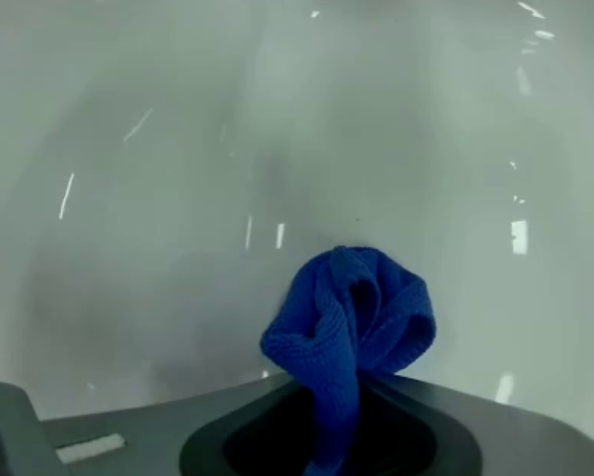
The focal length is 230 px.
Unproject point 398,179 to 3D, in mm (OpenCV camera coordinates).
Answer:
(57, -34, 120)

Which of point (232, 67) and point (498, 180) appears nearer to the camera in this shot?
point (498, 180)

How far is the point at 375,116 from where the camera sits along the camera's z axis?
0.425ft

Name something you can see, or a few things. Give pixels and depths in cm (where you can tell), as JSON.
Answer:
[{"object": "tub wall", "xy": [459, 116], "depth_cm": 11.5}, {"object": "cloth", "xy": [348, 331]}]

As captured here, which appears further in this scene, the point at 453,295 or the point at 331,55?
the point at 331,55

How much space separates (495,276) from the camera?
0.094 meters

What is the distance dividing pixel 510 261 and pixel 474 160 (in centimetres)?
6.3

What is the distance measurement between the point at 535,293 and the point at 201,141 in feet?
0.724

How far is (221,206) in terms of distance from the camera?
13.6 centimetres

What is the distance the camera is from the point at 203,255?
133 mm

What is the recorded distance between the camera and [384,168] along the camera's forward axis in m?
0.123

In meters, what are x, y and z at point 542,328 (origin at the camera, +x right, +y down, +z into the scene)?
(0.134, 0.050, 0.077)

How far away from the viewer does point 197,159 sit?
0.461 feet

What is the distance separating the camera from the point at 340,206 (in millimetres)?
125

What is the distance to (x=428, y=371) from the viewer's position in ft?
0.320

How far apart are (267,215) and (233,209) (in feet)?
0.069

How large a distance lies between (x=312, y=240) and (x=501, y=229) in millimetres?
107
